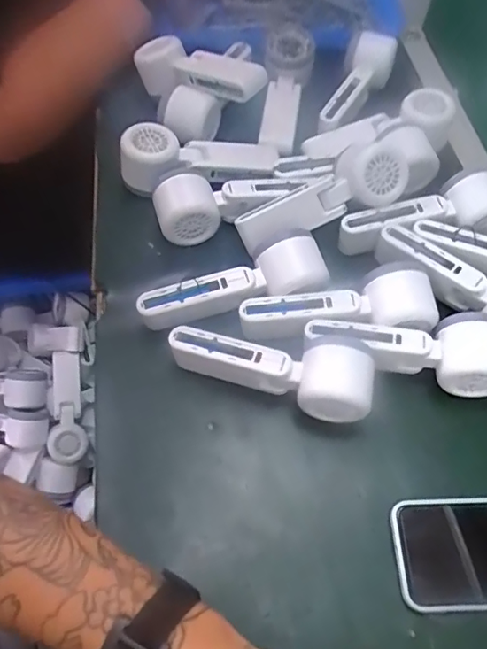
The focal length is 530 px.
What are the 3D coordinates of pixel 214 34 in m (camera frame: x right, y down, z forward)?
(-0.032, -0.326, 0.597)

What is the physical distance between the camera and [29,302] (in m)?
0.86

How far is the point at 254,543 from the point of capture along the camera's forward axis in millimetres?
395

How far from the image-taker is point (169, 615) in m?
0.30

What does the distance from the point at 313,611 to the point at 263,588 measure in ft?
0.12

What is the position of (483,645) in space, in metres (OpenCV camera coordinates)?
(0.164, 0.220, 0.363)

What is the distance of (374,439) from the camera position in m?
0.43

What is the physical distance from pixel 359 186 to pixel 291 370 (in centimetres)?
18.9

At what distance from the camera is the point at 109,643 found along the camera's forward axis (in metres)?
0.28

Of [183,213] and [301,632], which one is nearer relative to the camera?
[301,632]

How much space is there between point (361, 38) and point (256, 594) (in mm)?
564

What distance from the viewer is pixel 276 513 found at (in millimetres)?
403

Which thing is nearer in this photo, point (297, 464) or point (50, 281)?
point (297, 464)

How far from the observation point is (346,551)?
38.8cm

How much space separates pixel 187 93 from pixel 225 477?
0.37m

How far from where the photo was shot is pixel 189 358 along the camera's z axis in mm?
436

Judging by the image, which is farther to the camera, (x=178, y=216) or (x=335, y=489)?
(x=178, y=216)

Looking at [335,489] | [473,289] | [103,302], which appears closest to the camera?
[335,489]

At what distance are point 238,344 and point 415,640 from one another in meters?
0.24

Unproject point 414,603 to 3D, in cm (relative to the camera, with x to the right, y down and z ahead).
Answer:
(11.8, 19.2, 36.6)

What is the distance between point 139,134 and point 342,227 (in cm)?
21.0

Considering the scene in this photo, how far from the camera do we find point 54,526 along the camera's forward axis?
32.5cm

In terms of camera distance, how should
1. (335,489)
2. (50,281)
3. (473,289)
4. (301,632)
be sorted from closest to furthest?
(301,632) < (335,489) < (473,289) < (50,281)
